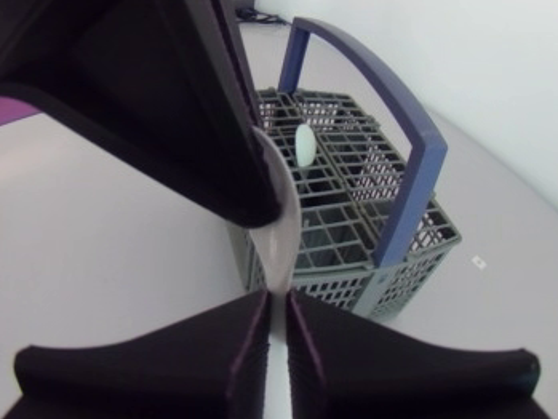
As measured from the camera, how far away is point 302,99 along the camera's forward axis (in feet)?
1.191

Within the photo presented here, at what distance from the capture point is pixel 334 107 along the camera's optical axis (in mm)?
377

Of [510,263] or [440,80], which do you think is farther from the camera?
[440,80]

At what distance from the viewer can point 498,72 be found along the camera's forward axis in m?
0.528

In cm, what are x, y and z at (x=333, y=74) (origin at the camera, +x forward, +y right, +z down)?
(70.8, 11.2, -27.8)

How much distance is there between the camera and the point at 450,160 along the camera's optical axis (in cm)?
54.5

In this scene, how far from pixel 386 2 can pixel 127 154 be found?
0.765m

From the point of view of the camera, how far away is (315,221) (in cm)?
24.4

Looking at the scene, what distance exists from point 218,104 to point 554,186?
0.662 m

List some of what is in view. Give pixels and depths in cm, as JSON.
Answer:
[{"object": "slim pale utensil", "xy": [272, 245], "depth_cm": 10.0}, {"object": "blue handle", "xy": [387, 83], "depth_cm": 19.0}, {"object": "white spoon", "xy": [306, 141], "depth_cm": 27.4}]

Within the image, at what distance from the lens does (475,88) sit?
579 millimetres

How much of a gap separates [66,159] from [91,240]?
0.158m

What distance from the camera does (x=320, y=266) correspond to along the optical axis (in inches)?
8.62

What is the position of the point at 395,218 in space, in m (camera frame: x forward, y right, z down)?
(0.198, 0.066, 0.005)

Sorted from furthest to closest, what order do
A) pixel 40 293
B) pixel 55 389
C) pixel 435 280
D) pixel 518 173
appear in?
pixel 518 173
pixel 435 280
pixel 40 293
pixel 55 389

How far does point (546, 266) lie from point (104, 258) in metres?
0.553

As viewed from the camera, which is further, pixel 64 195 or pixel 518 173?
pixel 518 173

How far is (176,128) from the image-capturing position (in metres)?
0.074
